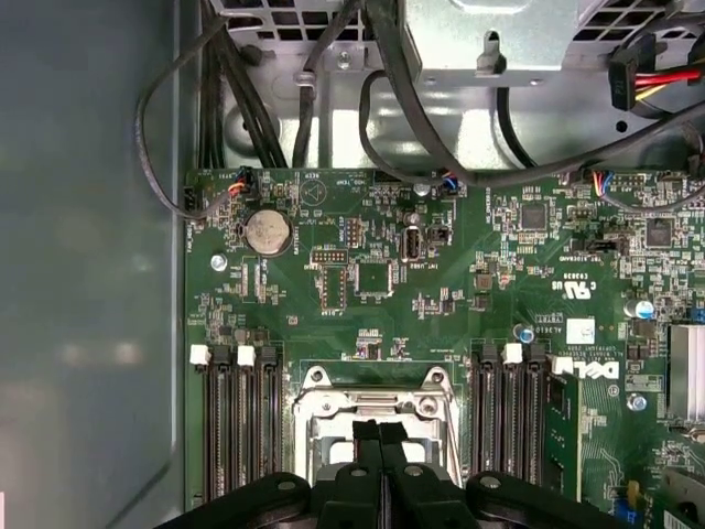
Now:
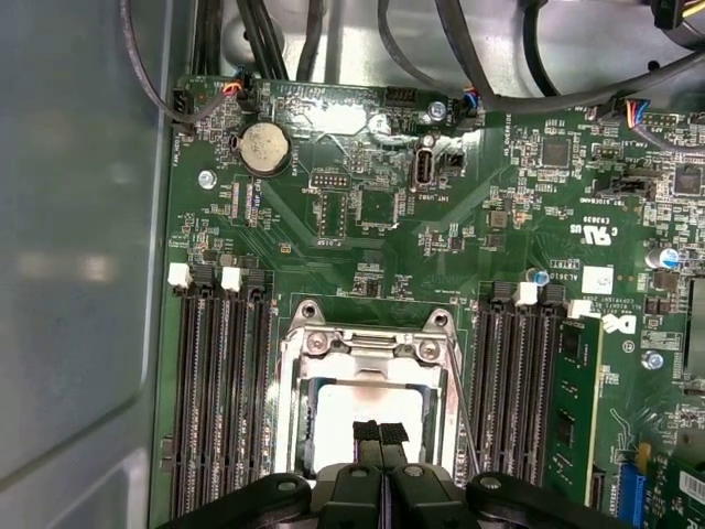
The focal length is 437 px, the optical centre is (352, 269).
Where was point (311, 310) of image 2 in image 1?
[319, 374]
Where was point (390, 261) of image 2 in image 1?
[387, 326]
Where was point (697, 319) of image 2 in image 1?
[676, 361]
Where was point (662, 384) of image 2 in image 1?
[647, 423]
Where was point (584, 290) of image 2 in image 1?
[568, 341]
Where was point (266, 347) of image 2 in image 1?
[280, 410]
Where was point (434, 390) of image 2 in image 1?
[435, 442]
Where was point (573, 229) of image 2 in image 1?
[554, 286]
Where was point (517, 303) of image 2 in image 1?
[504, 362]
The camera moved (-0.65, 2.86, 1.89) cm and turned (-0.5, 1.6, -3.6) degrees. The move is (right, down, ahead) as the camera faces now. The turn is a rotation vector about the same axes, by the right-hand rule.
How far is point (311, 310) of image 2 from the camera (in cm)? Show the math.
In image 1: (319, 374)
Lens distortion: small
Without the rotation = (319, 374) rotated by (0.5, -1.6, 3.6) degrees = (300, 368)
Disparity in y = 368 - 310 = 58 px
Pixels from centre = 368 - 269 = 99 px
Depth = (focal length × move down - pixels from centre × move ahead) / disparity = (437 × 2.86 - 99 × 1.89) / 58 = (1249.82 - 187.11) / 58 = 1062.71 / 58 = 18.3 cm
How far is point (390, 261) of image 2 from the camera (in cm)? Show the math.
In image 1: (387, 326)
Lens distortion: small
Without the rotation = (387, 326) rotated by (0.5, -1.6, 3.6) degrees = (371, 324)
Disparity in y = 324 - 261 = 63 px
Pixels from centre = 324 - 269 = 55 px
Depth = (focal length × move down - pixels from centre × move ahead) / disparity = (437 × 2.86 - 55 × 1.89) / 63 = (1249.82 - 103.95) / 63 = 1145.87 / 63 = 18.2 cm
